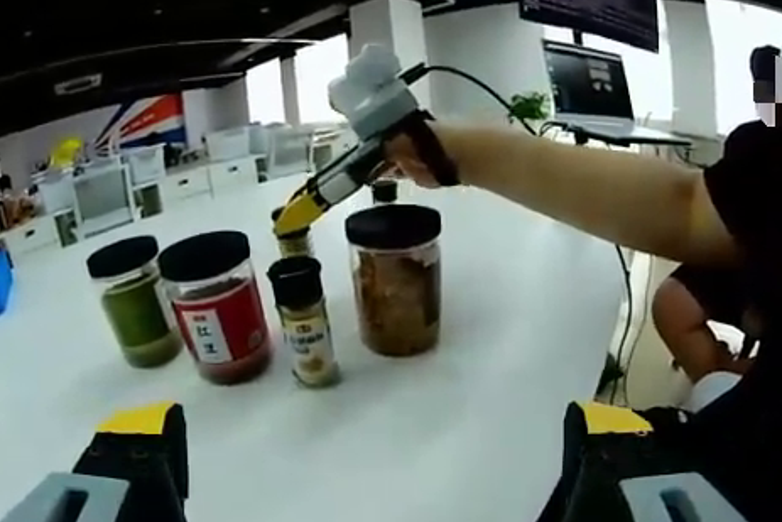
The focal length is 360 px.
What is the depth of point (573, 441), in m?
0.08
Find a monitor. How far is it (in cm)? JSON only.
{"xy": [588, 83], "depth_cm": 83.4}
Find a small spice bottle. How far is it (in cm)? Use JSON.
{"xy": [296, 274], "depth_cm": 25.2}
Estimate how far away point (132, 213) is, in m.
1.97
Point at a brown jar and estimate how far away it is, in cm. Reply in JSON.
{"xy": [392, 239], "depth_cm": 28.3}
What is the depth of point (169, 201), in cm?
216.9
